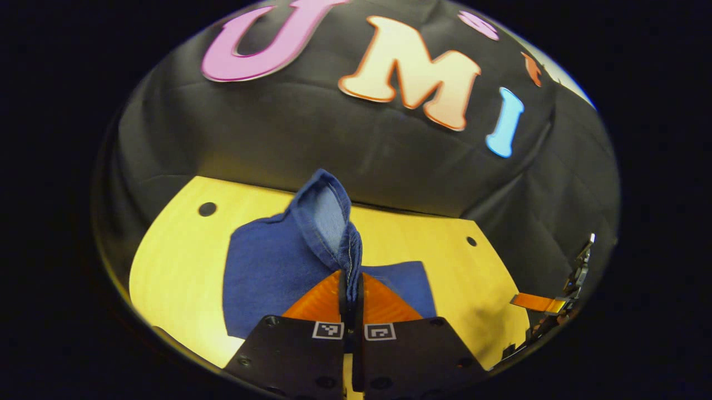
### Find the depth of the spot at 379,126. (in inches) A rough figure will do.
14in

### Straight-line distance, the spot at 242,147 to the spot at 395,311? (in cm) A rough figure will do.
44cm

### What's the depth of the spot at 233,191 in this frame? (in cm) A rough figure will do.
40cm

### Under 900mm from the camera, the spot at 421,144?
yes

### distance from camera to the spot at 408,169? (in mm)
441mm

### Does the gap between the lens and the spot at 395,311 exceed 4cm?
yes

